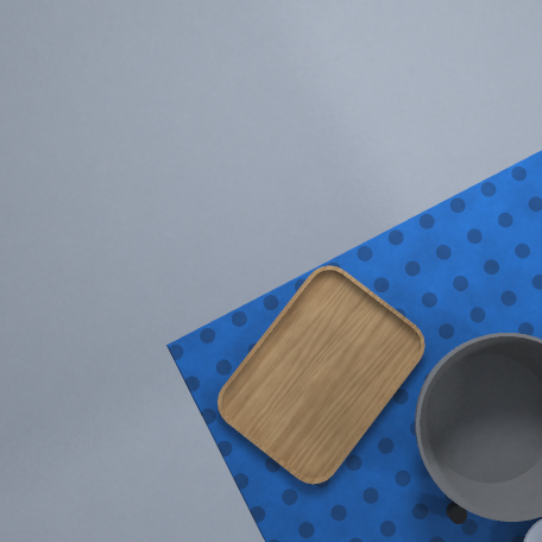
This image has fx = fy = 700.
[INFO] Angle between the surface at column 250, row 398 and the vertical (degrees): 90°
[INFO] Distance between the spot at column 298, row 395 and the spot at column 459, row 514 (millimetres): 266 mm
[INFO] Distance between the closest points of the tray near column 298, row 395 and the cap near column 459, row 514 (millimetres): 151 mm
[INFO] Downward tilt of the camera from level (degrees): 83°
